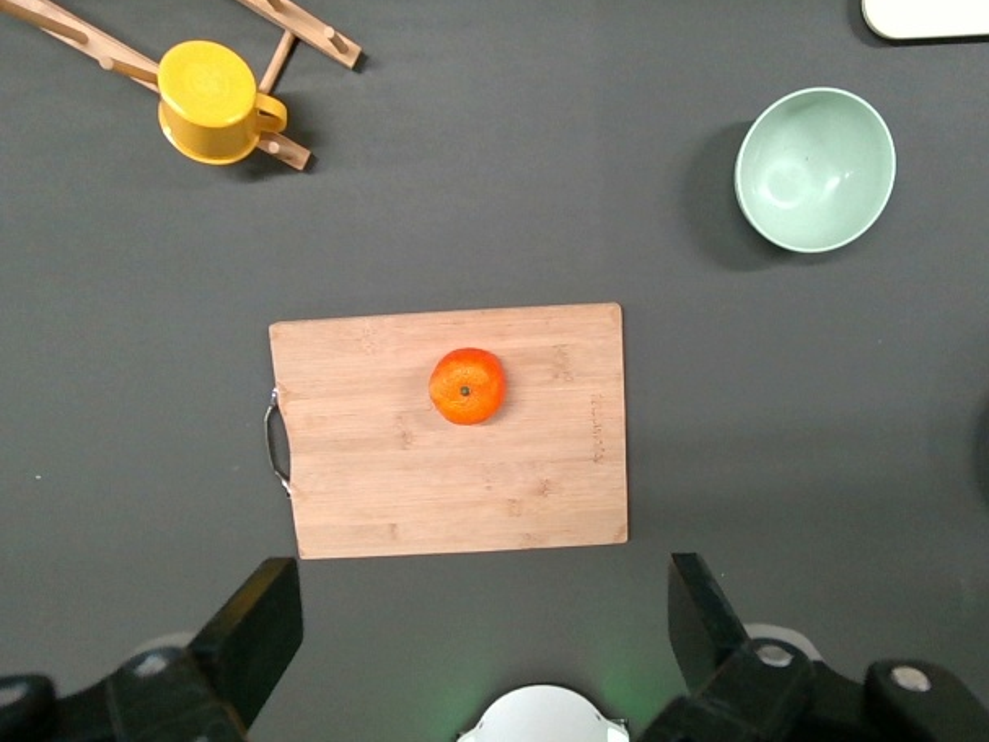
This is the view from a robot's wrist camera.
how far in front of the tool tip is the orange, along the approach
A rough figure will do. 15 in
For alignment with the orange, is a rightward move of the end effector required? No
